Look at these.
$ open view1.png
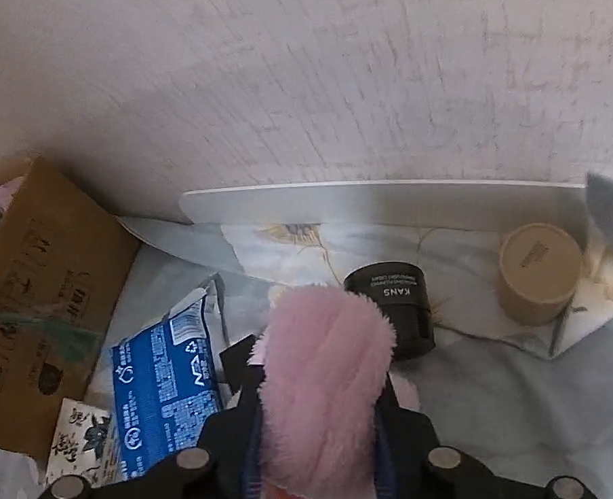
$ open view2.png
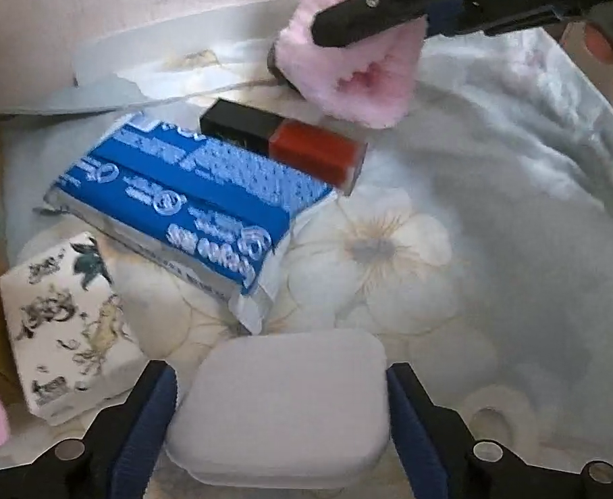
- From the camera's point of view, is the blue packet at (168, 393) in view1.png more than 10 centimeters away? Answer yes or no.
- yes
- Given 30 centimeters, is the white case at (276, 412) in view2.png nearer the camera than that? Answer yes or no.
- yes
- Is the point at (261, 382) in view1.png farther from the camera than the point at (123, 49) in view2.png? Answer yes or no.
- no
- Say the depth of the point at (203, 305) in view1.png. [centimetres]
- 21.1 centimeters
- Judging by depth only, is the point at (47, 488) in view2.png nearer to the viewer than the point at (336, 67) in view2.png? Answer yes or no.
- yes
